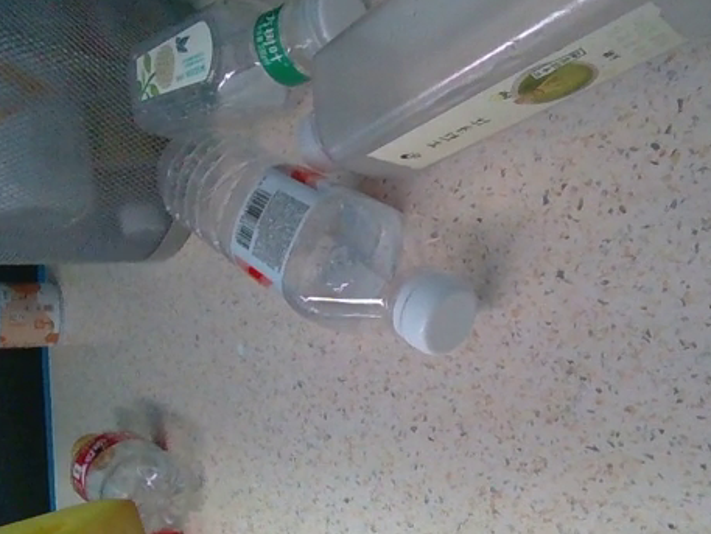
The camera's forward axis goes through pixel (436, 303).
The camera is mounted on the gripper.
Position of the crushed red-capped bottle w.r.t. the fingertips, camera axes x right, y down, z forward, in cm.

(-21.8, 8.3, 33.8)

